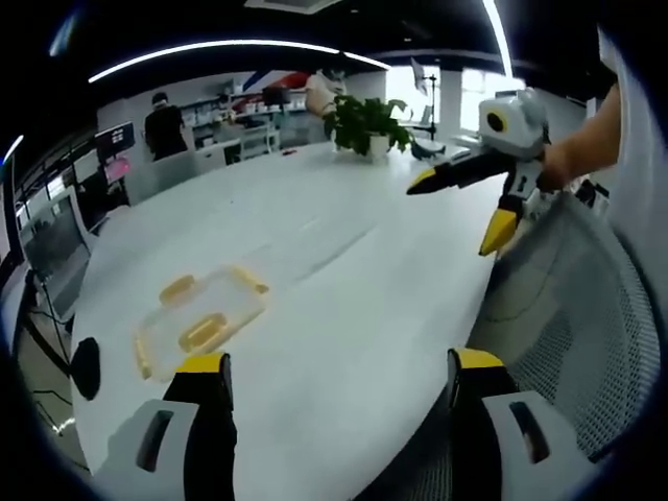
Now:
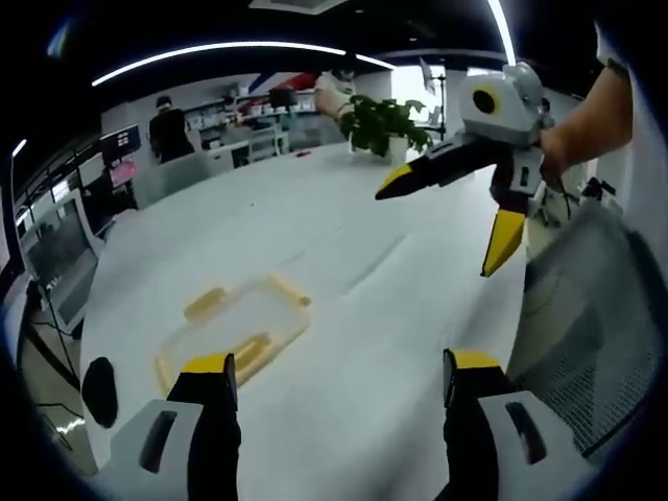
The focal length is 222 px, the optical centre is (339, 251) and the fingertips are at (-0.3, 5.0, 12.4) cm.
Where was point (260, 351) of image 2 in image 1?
[216, 330]
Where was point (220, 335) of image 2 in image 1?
[188, 317]
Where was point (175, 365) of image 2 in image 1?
[151, 343]
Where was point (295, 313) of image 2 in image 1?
[253, 299]
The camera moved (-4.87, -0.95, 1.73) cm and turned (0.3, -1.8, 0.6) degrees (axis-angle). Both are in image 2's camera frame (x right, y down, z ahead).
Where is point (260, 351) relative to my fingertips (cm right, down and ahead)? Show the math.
In image 1: (216, 330)
Lens distortion: too large to triangulate
Depth ≈ 18.3 cm
Right of the camera ≈ -7.4 cm
Down from the camera ≈ 9.3 cm
From the fingertips = (right, down, depth) − fingertips = (-7.4, 9.3, 18.3) − (-0.3, 5.0, 12.4) = (-7.1, 4.3, 5.9) cm
Between the fingers? no
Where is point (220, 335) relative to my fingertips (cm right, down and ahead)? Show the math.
In image 1: (188, 317)
Lens distortion: too large to triangulate
Depth ≈ 21.8 cm
Right of the camera ≈ -13.8 cm
Down from the camera ≈ 9.8 cm
From the fingertips = (right, down, depth) − fingertips = (-13.8, 9.8, 21.8) − (-0.3, 5.0, 12.4) = (-13.5, 4.8, 9.4) cm
Between the fingers? no
